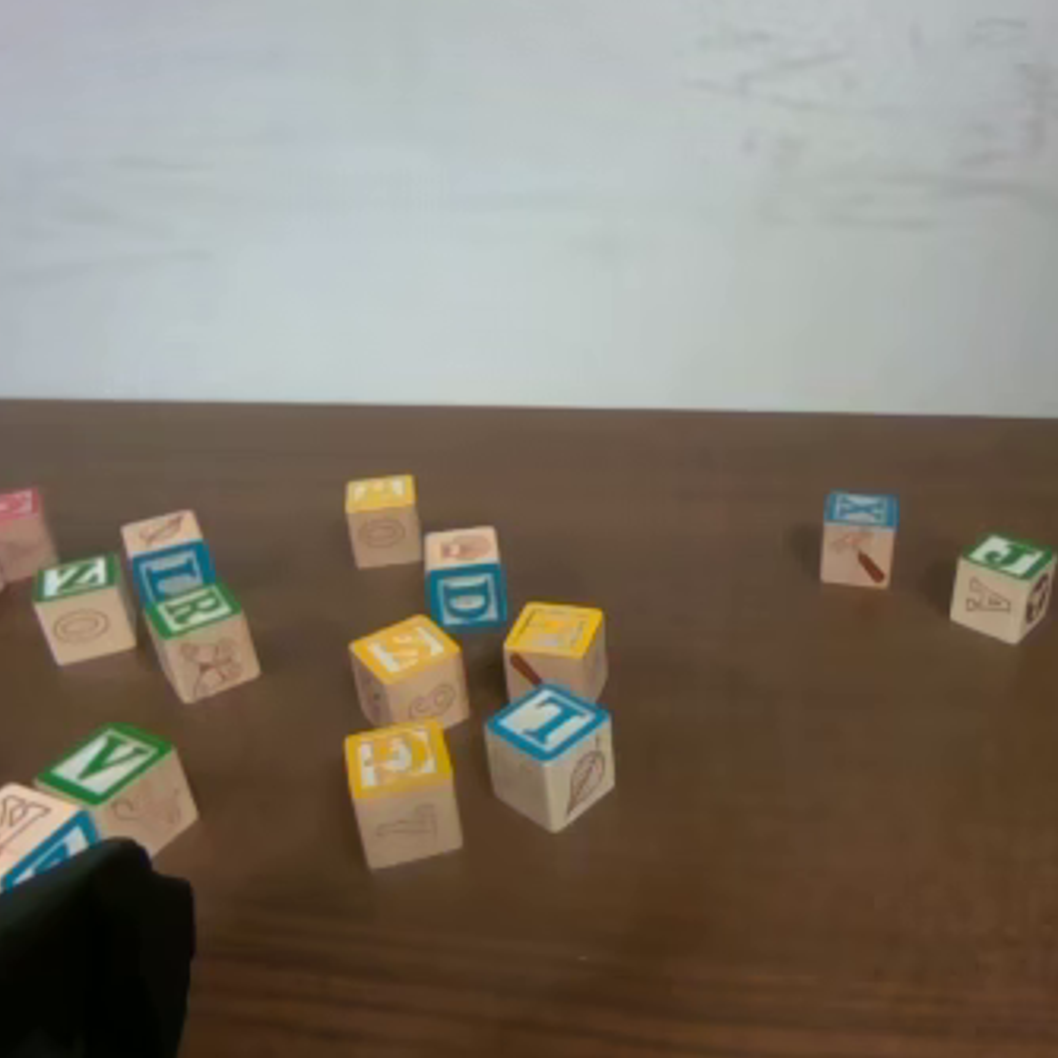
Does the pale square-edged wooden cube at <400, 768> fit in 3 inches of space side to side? Yes.
